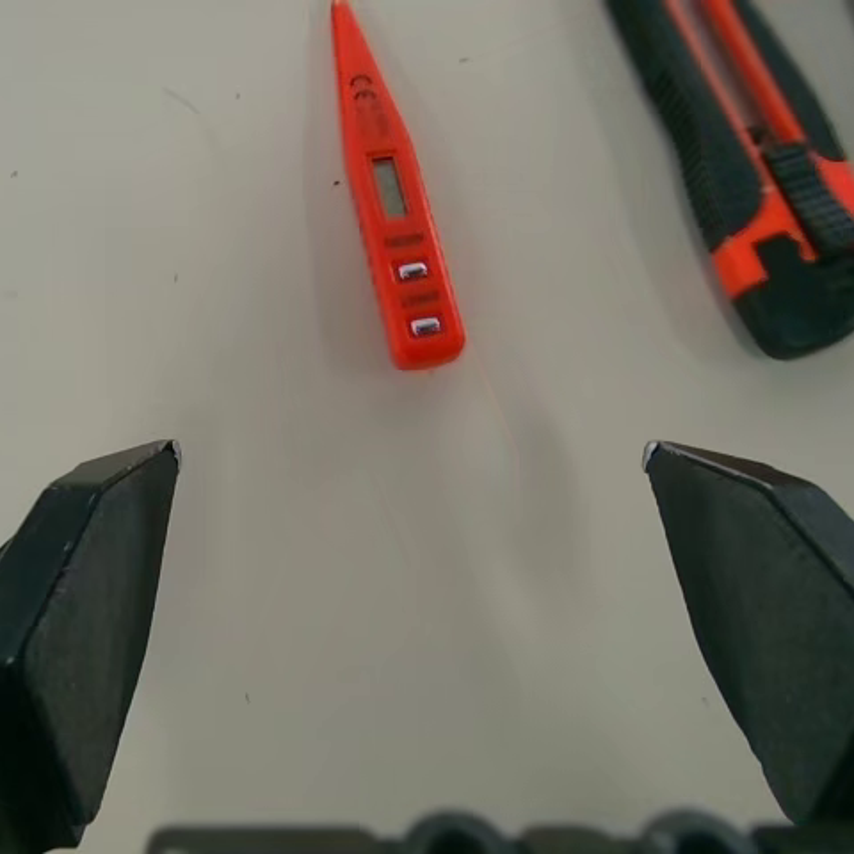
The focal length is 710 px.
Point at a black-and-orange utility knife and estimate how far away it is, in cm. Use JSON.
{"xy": [792, 239], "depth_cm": 16.1}
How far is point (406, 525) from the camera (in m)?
0.160
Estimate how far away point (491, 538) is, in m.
0.160
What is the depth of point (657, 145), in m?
0.181
